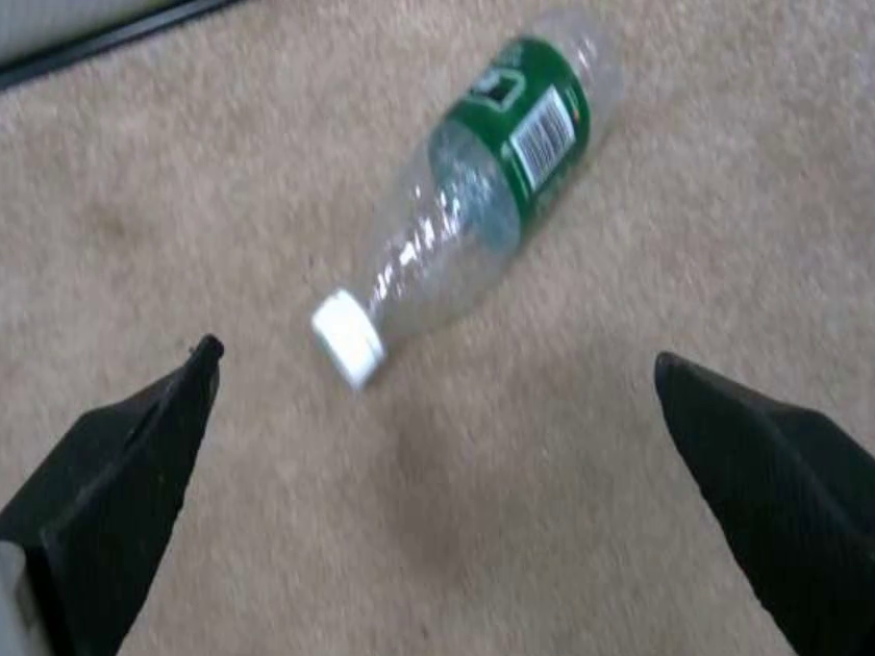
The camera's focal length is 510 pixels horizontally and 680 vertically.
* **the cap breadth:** 21 millimeters.
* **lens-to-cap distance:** 217 millimeters.
